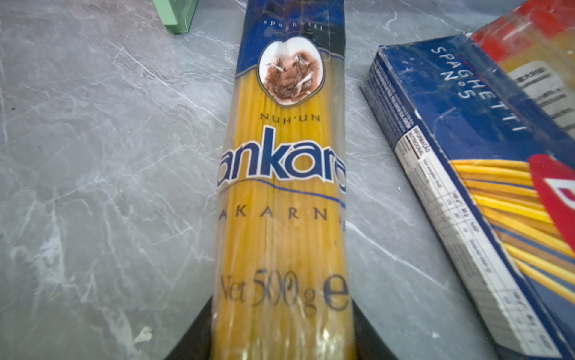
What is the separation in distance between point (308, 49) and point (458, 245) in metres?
0.118

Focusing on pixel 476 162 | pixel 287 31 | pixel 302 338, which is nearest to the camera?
pixel 302 338

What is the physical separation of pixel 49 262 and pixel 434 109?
0.218 m

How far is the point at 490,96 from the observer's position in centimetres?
10.8

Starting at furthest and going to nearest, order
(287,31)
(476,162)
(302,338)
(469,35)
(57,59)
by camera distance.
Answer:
1. (57,59)
2. (469,35)
3. (287,31)
4. (476,162)
5. (302,338)

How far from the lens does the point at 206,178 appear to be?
12.7 centimetres

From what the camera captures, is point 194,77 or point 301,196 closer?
point 301,196

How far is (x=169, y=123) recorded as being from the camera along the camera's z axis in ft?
0.475

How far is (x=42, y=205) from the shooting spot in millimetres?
119

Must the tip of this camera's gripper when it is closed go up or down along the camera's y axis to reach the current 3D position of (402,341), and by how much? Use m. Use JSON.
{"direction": "down", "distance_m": 0.020}

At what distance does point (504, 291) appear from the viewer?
81mm

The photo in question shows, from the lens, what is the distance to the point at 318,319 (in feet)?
0.184

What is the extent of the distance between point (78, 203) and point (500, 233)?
21.5 cm

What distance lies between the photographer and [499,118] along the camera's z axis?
0.329 ft

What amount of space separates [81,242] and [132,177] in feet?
0.134

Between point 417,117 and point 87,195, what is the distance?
0.646 feet

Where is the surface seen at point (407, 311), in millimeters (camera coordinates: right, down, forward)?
(61, 61, 97)

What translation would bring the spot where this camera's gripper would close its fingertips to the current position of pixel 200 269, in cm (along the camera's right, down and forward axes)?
(-4.1, -0.5, 1.2)

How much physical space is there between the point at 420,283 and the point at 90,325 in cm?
16.1

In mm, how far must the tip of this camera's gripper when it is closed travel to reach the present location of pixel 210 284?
36

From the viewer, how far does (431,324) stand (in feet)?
0.311

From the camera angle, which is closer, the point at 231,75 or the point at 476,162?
the point at 476,162

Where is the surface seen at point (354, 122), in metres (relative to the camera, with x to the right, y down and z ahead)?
(0.053, -0.035, 0.143)

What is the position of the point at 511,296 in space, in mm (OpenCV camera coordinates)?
(92, 44, 80)

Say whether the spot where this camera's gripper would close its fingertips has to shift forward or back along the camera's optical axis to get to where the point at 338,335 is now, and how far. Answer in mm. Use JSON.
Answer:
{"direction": "back", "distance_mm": 39}

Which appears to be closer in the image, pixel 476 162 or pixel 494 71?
pixel 476 162

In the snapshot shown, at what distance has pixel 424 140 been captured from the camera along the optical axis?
10.8 centimetres
